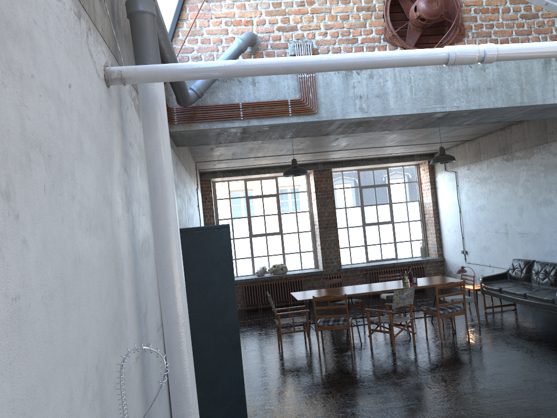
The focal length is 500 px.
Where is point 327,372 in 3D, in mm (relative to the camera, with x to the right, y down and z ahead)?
(724, 2410, 7462)

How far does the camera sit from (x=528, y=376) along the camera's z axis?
21.1ft

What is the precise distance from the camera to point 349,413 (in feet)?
19.1

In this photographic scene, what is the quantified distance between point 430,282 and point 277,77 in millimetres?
5363

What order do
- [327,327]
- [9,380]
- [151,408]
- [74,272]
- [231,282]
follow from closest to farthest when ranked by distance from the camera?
[9,380] < [74,272] < [151,408] < [231,282] < [327,327]

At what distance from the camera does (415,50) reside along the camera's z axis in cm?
283

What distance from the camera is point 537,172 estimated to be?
1000cm

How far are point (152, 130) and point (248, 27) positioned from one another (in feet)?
12.0

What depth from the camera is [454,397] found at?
5.96 meters

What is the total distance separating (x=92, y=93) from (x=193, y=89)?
11.2ft

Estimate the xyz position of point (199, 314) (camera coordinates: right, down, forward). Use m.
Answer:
(-0.81, 1.09, 5.25)

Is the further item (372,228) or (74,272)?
(372,228)

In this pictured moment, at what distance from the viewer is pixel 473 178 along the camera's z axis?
12.6 meters

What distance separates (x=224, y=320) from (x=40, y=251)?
3923 mm

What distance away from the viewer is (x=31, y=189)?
1.46m

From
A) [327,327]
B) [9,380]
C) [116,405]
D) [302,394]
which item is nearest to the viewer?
[9,380]

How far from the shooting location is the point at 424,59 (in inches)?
111

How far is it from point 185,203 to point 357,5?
3.68m

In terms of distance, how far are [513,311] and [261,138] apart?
22.5 ft

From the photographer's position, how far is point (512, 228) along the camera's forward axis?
11.1m

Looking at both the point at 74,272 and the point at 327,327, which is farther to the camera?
the point at 327,327

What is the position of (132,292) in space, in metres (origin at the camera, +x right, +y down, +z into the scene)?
(-0.82, 0.47, 2.83)

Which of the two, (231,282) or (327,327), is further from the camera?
(327,327)
